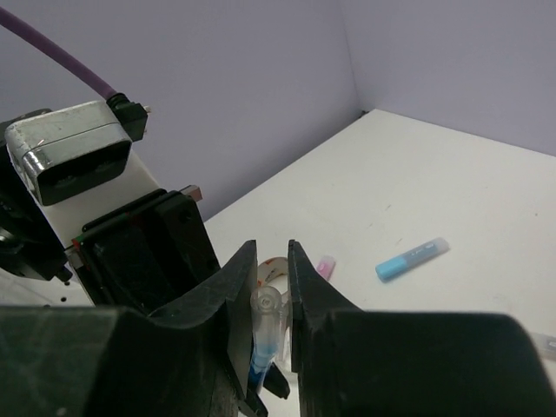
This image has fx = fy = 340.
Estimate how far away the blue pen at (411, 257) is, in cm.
53.4
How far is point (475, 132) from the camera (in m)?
0.70
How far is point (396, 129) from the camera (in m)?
0.81
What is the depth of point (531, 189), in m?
0.56
